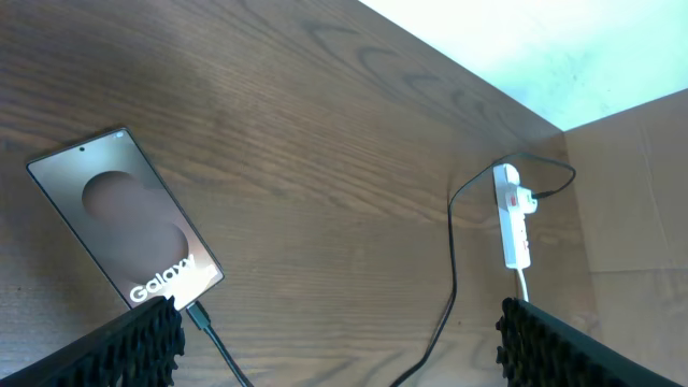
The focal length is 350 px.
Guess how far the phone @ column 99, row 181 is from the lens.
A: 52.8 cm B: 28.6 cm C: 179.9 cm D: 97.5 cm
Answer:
B: 28.6 cm
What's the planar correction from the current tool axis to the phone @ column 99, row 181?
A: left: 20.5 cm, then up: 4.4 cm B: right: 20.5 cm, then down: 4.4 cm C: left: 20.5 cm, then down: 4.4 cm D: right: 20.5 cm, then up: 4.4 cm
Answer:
C: left: 20.5 cm, then down: 4.4 cm
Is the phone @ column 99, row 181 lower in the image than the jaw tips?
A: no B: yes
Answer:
A: no
